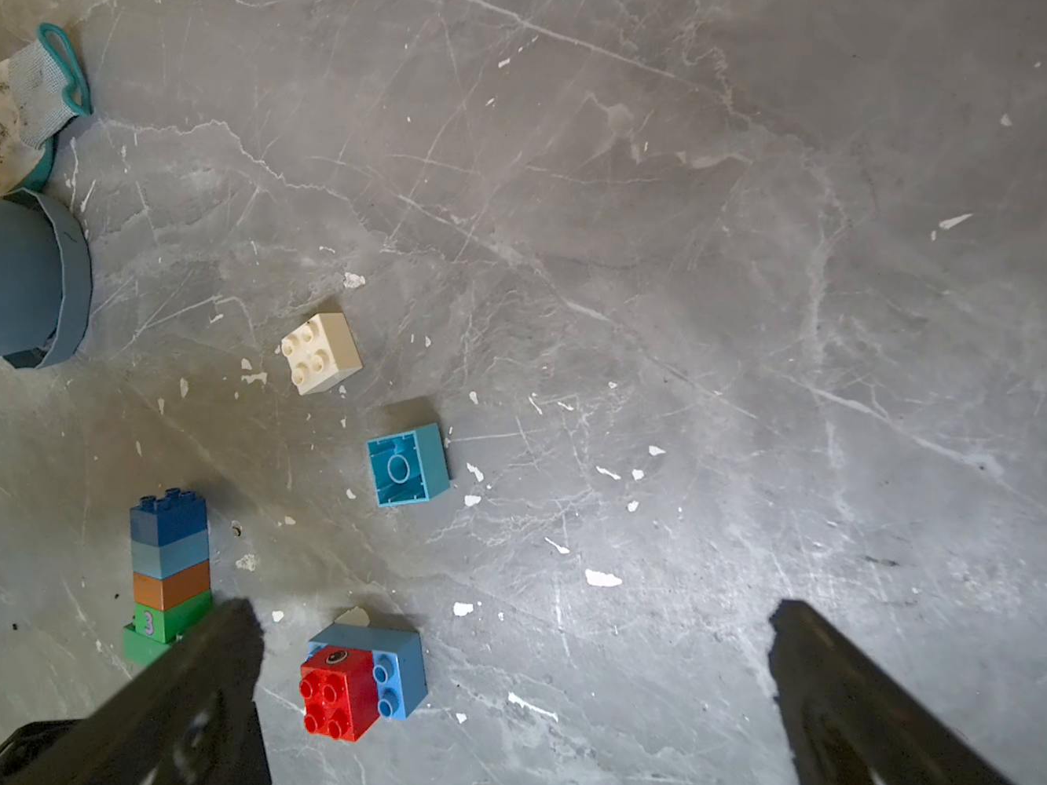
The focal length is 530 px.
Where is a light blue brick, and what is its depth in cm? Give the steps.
Pixel: (393, 647)
Opposite edges: (337, 623), (425, 696)
Size in pixels = √((425 − 337)² + (696 − 623)²) = 114 px
True size ≈ 6.2 cm
Depth = focal length × true size / size in pixels = 530 × 6.2 / 114 = 28.8 cm
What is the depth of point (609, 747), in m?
0.24
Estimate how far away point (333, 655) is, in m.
0.28
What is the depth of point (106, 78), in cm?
39.9
